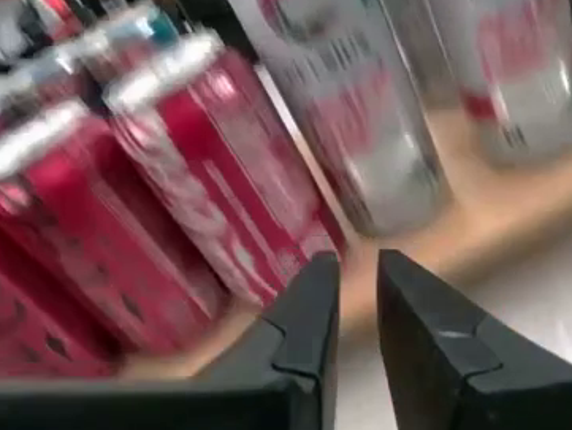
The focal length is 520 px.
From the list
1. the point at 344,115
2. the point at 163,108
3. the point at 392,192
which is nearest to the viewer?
the point at 163,108

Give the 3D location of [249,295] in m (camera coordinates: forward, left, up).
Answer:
(0.250, 0.017, -0.039)

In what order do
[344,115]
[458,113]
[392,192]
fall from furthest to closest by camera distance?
[458,113] > [392,192] > [344,115]

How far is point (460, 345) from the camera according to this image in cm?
6.7

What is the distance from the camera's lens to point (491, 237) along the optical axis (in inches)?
9.07

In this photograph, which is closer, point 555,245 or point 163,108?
point 163,108

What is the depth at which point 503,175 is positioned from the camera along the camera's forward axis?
0.25m

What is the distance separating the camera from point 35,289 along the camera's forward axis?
240 mm

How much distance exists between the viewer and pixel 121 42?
277mm

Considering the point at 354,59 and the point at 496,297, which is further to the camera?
the point at 496,297

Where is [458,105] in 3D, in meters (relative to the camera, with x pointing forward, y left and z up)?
(0.307, -0.106, 0.067)

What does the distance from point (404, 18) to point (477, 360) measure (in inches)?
10.43

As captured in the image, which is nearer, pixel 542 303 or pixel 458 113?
pixel 542 303

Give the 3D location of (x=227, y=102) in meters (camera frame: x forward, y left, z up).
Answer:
(0.196, 0.022, 0.043)

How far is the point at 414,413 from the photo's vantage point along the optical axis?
85 millimetres

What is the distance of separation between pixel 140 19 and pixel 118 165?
109mm

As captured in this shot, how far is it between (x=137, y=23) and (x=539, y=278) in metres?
0.25

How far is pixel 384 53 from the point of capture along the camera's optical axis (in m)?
0.21

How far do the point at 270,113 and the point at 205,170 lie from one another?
3.6 centimetres

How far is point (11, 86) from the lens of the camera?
30.5 cm

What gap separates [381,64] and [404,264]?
139 millimetres

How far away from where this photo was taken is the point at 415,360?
0.08 metres

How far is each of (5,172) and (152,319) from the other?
9.3cm
